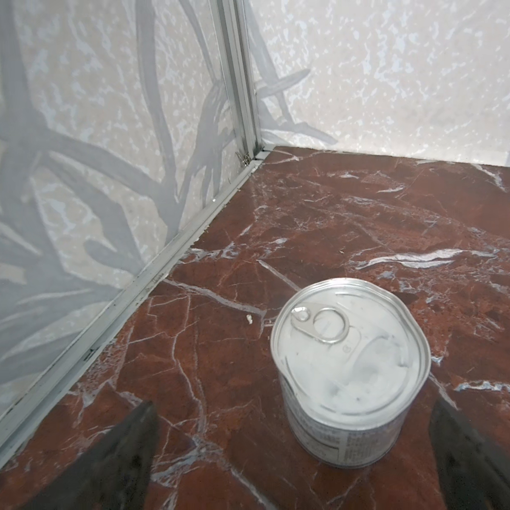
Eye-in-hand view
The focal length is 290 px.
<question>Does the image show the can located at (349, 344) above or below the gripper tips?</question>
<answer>The can located at (349, 344) appears above the gripper tips in the image.</answer>
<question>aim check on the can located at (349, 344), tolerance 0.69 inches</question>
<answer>no</answer>
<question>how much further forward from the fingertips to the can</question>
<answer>About 1.9 inches, forward only.</answer>
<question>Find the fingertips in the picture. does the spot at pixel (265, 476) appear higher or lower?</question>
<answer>The spot at pixel (265, 476) is lower in the picture.</answer>
